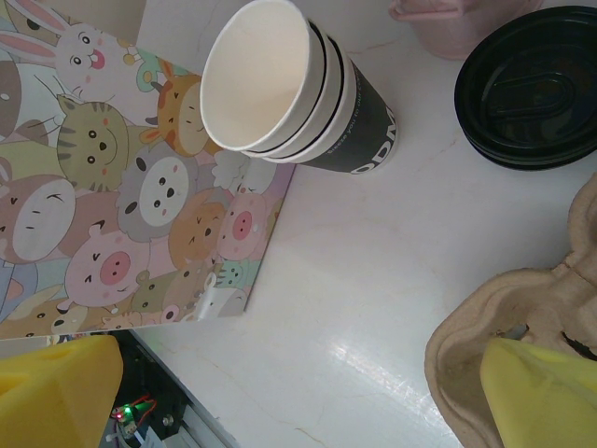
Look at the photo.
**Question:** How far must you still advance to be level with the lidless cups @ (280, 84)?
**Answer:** 202 mm

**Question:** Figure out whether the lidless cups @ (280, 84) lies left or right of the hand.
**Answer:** left

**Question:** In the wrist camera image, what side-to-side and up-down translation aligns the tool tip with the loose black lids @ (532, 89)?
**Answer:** right 142 mm / up 46 mm

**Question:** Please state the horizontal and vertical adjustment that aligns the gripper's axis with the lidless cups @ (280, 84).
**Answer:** left 15 mm / up 44 mm

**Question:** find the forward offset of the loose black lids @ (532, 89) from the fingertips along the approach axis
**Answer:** 170 mm

